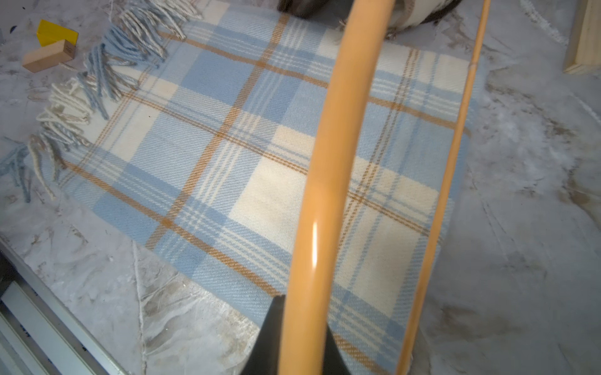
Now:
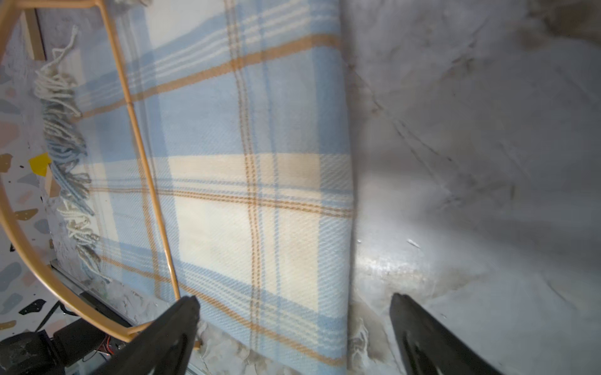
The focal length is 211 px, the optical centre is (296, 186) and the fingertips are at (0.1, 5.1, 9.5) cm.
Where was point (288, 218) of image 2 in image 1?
[389, 225]
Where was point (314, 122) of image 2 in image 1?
[443, 171]
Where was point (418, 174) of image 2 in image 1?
[489, 240]
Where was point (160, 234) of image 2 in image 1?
[211, 181]
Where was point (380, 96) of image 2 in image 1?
[477, 182]
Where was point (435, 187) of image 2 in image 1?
[500, 253]
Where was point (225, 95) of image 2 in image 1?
[373, 117]
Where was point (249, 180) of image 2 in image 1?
[363, 181]
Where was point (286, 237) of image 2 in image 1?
[381, 239]
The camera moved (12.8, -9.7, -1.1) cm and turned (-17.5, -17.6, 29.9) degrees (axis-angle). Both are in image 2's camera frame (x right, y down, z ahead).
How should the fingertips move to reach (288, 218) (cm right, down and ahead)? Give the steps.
Match in image 1: (389, 225)
Lens distortion: small
Corrected for the turn = (389, 225) rotated by (17.5, 17.6, -29.9) degrees = (475, 79)
Shift in x = 475 − 288 = 187 px
Pixels from centre = 475 − 296 = 179 px
Depth = (focal length × move right − pixels from centre × move ahead) ÷ shift = (211 × 12.8 − 179 × (-1.1)) ÷ 187 = (2700.8 − (-196.9)) ÷ 187 = 2897.7 ÷ 187 = 15.5 cm
Right of the camera ≈ -0.5 cm
Down from the camera ≈ 2.2 cm
From the fingertips = (right, down, depth) − fingertips = (-0.5, 2.2, 15.5) − (0.1, 5.1, 9.5) = (-0.6, -2.9, 6.0) cm
Is that point where the fingertips would close? no
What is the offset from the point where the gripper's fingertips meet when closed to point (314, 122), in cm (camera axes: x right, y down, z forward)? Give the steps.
Match in image 1: (443, 171)
Lens distortion: small
Corrected for the turn = (443, 171) rotated by (17.5, 17.6, -29.9) degrees = (540, -51)
Shift in x = 540 − 314 = 226 px
Pixels from centre = 540 − 296 = 244 px
Depth = (focal length × move right − pixels from centre × move ahead) ÷ shift = (211 × 12.8 − 244 × (-1.1)) ÷ 226 = (2700.8 − (-268.4)) ÷ 226 = 2969.2 ÷ 226 = 13.1 cm
Right of the camera ≈ 1.1 cm
Down from the camera ≈ -3.7 cm
From the fingertips = (right, down, depth) − fingertips = (1.1, -3.7, 13.1) − (0.1, 5.1, 9.5) = (1.0, -8.8, 3.6) cm
Is that point where the fingertips would close? no
